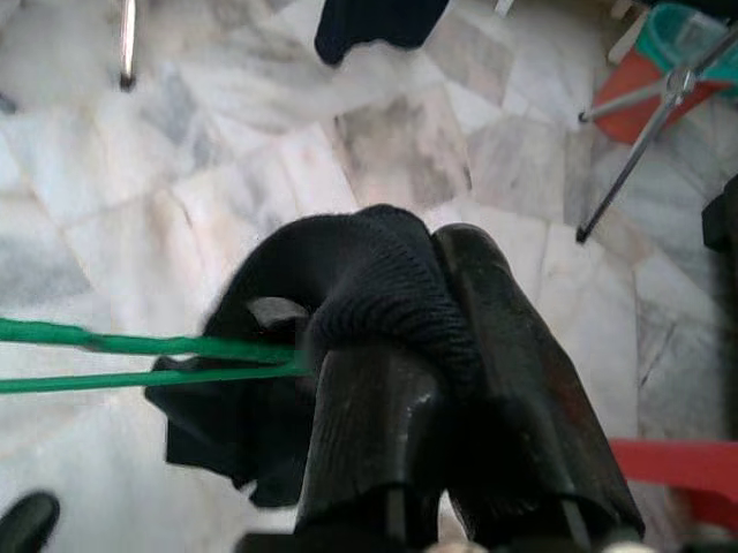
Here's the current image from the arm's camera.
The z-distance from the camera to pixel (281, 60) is 44.0 inches.
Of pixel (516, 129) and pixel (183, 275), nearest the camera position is pixel (183, 275).
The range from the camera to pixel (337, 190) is 39.5 inches.
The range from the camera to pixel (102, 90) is 38.2 inches.
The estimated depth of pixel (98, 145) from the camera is 36.2 inches.
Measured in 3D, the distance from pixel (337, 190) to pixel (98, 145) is 18.8 inches.
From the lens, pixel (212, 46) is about 42.8 inches away.
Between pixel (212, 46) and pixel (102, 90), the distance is 10.5 inches.
